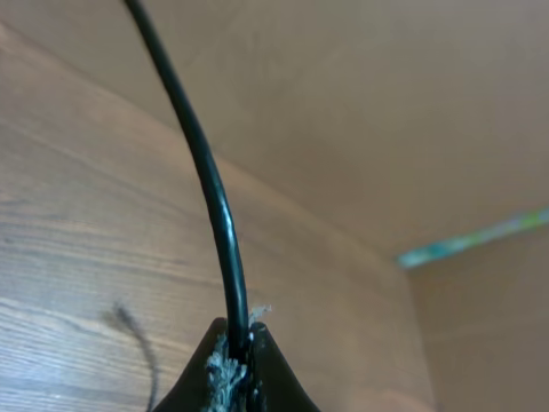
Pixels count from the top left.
Q: In this image, which is closer: point [544, 282] or point [74, 242]?
A: Point [74, 242]
Q: From where this photo was taken, how far away is point [367, 113]?
A: Roughly 67.6 cm
Q: Guess how far point [399, 254] is from the lens.
A: Roughly 109.9 cm
Q: How far away from the viewer does point [135, 389] sit?
A: Roughly 43.2 cm
